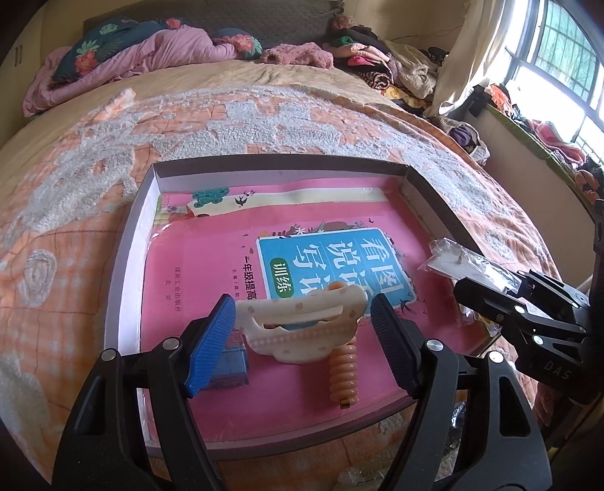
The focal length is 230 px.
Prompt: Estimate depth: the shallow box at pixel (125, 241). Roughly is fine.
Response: 0.13 m

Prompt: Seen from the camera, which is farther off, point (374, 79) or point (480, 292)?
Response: point (374, 79)

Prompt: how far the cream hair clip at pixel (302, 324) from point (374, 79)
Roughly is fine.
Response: 1.57 m

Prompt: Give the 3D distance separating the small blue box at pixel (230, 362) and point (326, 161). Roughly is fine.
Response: 0.21 m

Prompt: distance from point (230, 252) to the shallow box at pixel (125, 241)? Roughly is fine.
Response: 0.08 m

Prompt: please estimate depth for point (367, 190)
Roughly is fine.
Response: 0.27 m

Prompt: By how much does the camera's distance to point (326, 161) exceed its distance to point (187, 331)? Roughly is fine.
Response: 0.16 m

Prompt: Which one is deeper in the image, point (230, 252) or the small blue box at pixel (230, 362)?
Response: point (230, 252)

